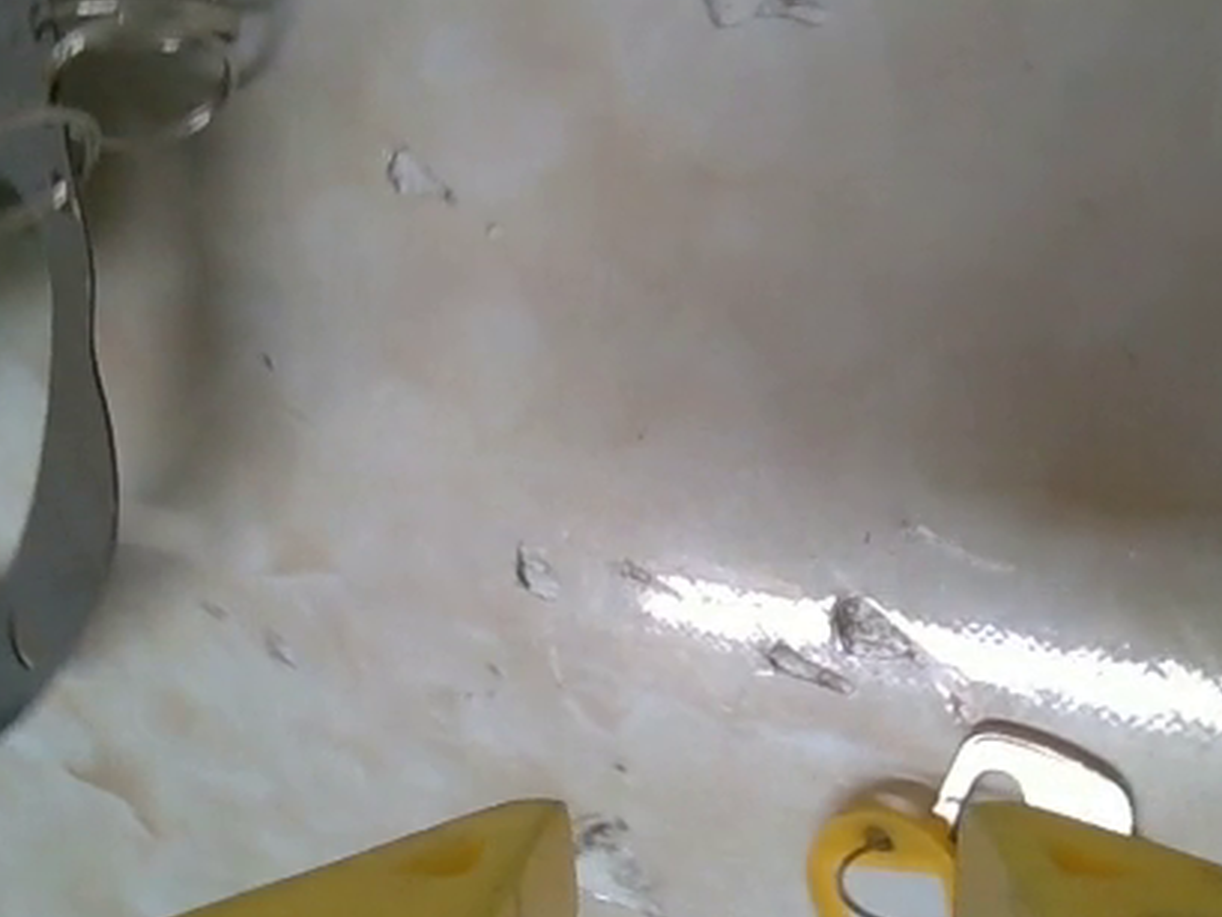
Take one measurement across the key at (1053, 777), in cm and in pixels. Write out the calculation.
Real size ≈ 2.0 cm
Edges: (946, 773), (1125, 780)
Size in pixels = √((1125 − 946)² + (780 − 773)²) = 179 px
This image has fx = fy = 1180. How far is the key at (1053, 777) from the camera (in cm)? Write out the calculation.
Depth = focal length × real size / size in pixels = 1180 × 2.0 / 179 = 13.2 cm
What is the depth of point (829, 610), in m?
0.14
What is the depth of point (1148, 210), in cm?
11.2
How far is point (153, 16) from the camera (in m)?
0.15
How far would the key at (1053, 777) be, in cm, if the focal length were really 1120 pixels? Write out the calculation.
Depth = focal length × real size / size in pixels = 1120 × 2.0 / 179 = 12.5 cm
